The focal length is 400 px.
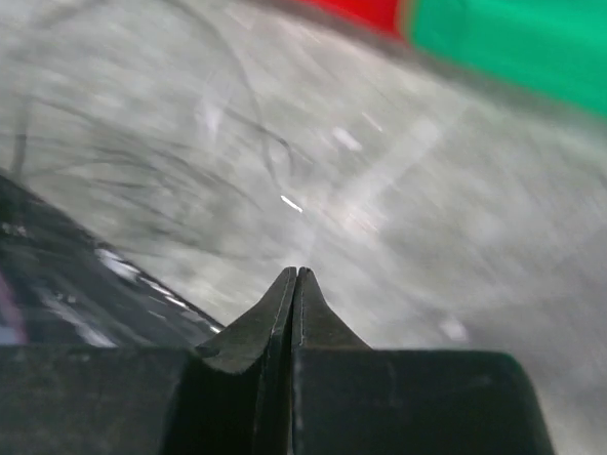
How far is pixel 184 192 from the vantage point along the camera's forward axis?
0.253 meters

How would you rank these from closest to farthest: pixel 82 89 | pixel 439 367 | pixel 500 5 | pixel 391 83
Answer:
pixel 439 367
pixel 500 5
pixel 391 83
pixel 82 89

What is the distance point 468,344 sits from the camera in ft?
0.626

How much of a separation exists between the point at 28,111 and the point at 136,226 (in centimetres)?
13.6

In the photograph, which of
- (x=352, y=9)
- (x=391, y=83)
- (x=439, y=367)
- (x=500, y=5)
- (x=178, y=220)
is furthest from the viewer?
(x=178, y=220)

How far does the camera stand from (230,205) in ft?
0.786

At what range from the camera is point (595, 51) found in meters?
0.121

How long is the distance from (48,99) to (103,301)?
15.4 cm

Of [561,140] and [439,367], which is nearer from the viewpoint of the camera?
[439,367]

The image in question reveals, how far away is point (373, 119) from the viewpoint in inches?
7.76

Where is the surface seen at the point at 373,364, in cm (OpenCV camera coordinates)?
(0.6, 1.1, 3.3)

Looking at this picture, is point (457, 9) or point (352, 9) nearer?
point (457, 9)

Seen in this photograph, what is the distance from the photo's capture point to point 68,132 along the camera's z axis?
0.293 m

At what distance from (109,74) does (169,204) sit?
0.098 m

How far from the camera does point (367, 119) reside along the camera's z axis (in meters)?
0.198

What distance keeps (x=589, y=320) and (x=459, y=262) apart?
0.057 meters

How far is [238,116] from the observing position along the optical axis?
0.755 feet

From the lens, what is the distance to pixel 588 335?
0.553 ft

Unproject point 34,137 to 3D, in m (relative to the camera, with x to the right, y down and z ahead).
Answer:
(-0.206, -0.069, 0.310)

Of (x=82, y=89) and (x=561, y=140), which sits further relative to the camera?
(x=82, y=89)

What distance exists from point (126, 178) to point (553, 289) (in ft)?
0.841

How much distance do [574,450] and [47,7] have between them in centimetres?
41.1

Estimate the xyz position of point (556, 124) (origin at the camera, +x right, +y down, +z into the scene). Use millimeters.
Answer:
(106, -43, 165)
